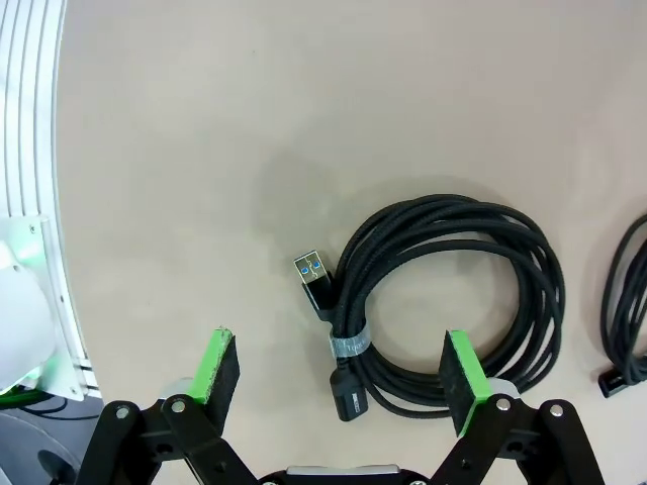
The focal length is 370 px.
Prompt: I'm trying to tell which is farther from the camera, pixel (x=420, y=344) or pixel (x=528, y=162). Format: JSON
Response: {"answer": "pixel (x=420, y=344)"}

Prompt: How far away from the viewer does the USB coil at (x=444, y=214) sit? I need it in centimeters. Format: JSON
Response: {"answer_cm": 16.0}

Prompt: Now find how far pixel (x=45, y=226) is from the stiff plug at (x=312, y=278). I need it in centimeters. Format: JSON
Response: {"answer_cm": 34.6}

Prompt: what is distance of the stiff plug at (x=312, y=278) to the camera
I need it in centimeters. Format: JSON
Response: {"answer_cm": 17.0}

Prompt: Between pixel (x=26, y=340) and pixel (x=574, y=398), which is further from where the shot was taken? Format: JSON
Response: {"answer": "pixel (x=26, y=340)"}

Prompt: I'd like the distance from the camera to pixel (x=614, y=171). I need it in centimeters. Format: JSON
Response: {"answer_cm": 16.6}

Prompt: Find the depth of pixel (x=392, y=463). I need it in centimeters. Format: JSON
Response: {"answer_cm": 21.6}

